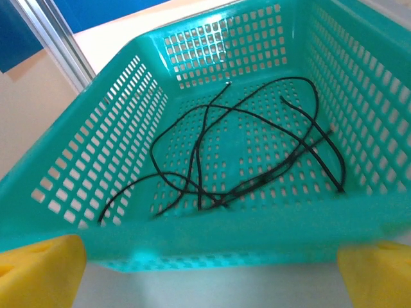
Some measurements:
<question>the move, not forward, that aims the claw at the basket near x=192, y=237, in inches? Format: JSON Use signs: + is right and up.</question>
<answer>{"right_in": -0.3, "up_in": 0.1}</answer>
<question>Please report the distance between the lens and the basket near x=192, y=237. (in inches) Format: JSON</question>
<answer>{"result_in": 3.7}</answer>
